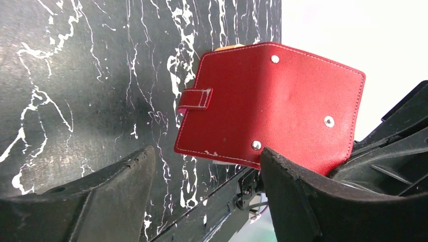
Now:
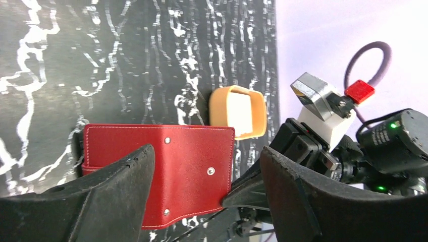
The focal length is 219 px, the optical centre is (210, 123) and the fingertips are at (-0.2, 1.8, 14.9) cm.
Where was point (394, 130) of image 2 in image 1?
out of view
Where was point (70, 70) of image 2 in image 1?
[11, 18]
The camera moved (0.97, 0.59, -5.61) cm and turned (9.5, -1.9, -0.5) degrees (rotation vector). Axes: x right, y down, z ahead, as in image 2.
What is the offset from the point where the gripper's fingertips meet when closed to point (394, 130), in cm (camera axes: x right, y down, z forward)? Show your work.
Same point in image 1: out of view, so can't triangulate
Depth by eye ≈ 22.0 cm
Right of the camera ≈ 18.8 cm
Down from the camera ≈ 0.7 cm
From the fingertips = (right, down, depth) - fingertips = (18.8, 0.7, 22.0) - (-0.2, 1.8, 14.9) = (19.0, -1.1, 7.1) cm
Would the fingertips close on that exact spot? no
